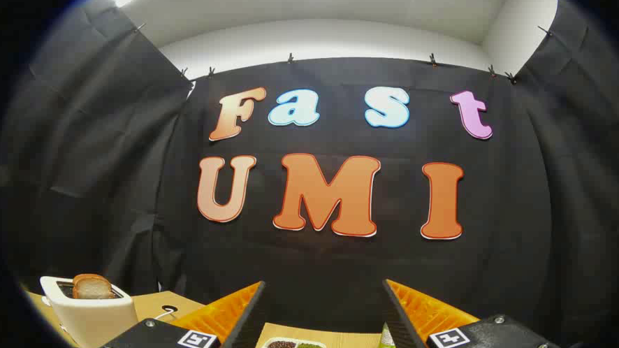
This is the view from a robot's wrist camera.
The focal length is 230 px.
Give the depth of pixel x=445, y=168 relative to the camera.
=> About 738 millimeters.
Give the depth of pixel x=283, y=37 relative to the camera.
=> About 1519 millimeters.
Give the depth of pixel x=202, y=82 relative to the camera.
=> About 1340 millimeters.
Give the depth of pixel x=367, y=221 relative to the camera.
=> About 730 millimeters.
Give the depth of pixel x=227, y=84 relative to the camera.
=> About 1253 millimeters.
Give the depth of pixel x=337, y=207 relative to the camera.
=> About 781 millimeters.
